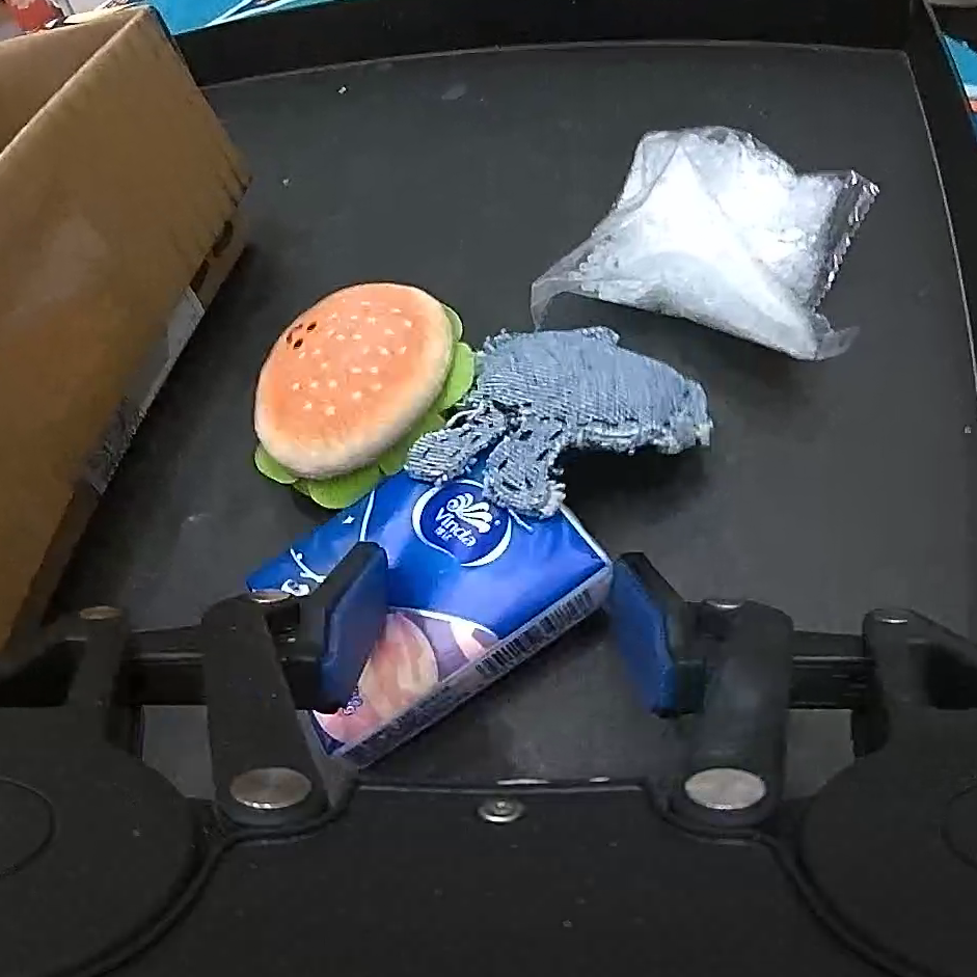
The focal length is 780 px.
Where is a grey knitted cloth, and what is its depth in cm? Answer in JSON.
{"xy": [543, 394], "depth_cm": 16.9}
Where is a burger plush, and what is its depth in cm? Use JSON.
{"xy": [371, 365], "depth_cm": 17.8}
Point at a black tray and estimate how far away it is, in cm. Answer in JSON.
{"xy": [445, 136], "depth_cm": 27.4}
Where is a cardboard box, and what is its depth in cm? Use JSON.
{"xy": [64, 173], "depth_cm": 16.8}
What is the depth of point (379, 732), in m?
0.123
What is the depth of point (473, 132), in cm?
27.1
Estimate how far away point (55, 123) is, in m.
0.164
